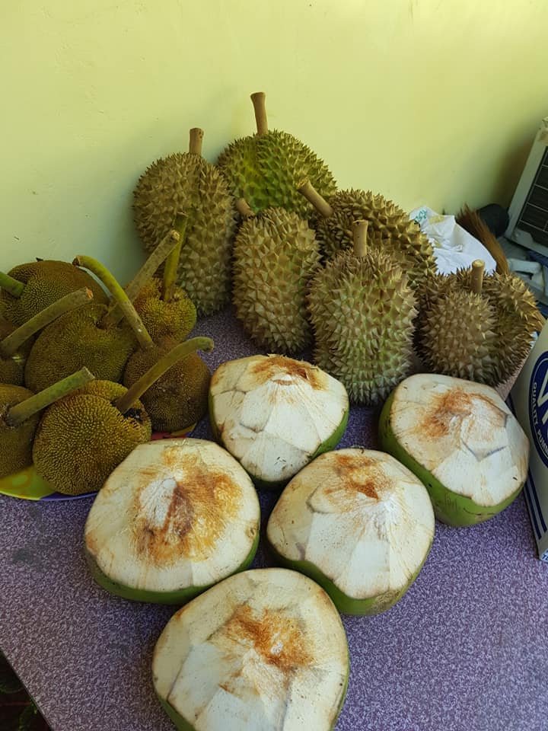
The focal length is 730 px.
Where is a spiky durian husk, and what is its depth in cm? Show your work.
Position in the image: (202, 223)
Edges: (168, 158), (218, 308)
Span in the image = sqrt((218 - 168)^2 + (308 - 158)^2) = 158 px
Actual span ≈ 23.6 cm
Distance = focal length * actual span / span in the image = 730 * 23.6 / 158 = 109.0 cm
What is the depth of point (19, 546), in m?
0.859
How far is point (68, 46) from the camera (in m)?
0.960
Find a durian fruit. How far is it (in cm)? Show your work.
Position in the image: (363, 320)
Edges: (355, 222), (371, 403)
Span in the image = sqrt((371 - 355)^2 + (403 - 222)^2) = 182 px
Actual span ≈ 24.4 cm
Distance = focal length * actual span / span in the image = 730 * 24.4 / 182 = 97.9 cm
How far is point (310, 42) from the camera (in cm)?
124.4
